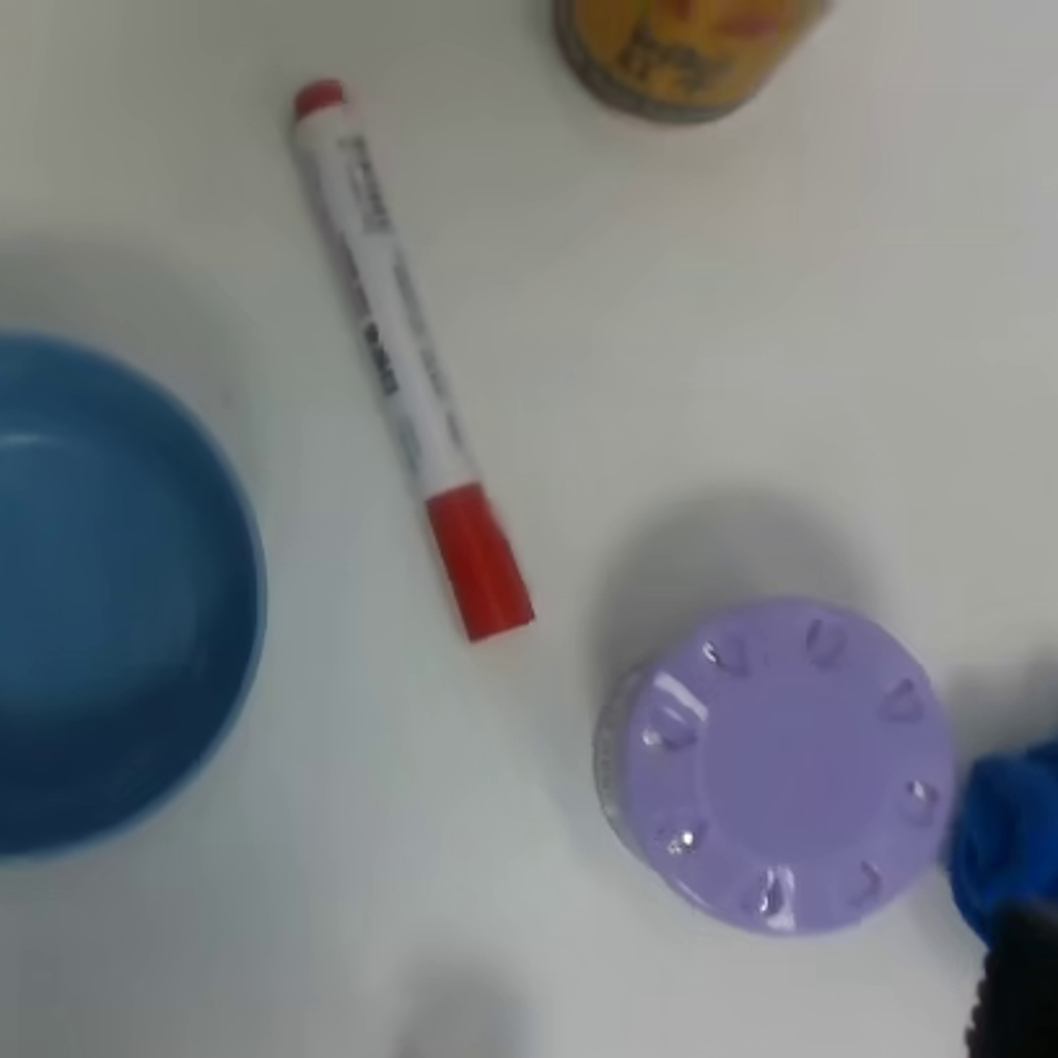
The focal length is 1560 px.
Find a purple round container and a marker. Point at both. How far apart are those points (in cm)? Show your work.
Purple round container: at (774, 763), depth ~ 35.0 cm
Marker: at (493, 597), depth ~ 36.9 cm
Gap in the image plane ~ 7.1 cm
Depth gap = 36.9 - 35.0 = 1.9 cm
Straight-line distance = sqrt(gap in the image plane**2 + depth gap**2) = sqrt(7.1**2 + 1.9**2) = 7.3 cm
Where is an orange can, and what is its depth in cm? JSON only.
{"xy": [659, 58], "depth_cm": 36.2}
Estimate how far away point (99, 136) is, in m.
0.39
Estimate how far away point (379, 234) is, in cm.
38.3
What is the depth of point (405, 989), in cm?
37.8
